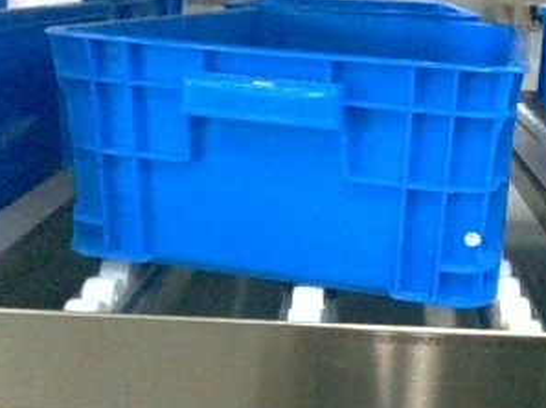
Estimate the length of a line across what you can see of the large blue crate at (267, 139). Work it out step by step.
Actual span: about 29.2 cm
Edge pixels: (70, 116), (508, 168)
Span in the image = sqrt((508 - 70)^2 + (168 - 116)^2) = 441 px
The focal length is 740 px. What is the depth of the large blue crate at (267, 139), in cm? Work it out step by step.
Distance from the camera = focal length * actual span / span in the image = 740 * 29.2 / 441 = 49.0 cm
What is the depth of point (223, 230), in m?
0.51
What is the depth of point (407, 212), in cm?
47.7
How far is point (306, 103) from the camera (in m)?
0.44
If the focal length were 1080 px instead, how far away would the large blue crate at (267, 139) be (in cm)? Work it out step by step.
Distance from the camera = focal length * actual span / span in the image = 1080 * 29.2 / 441 = 71.5 cm
